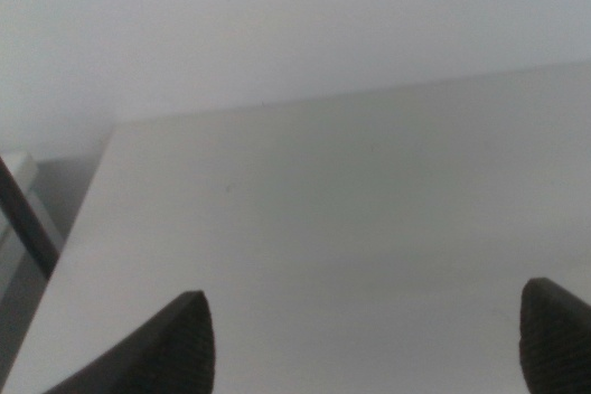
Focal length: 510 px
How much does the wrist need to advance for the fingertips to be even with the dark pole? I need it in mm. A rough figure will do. 263 mm.
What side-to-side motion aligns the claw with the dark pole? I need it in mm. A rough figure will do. Left: 264 mm.
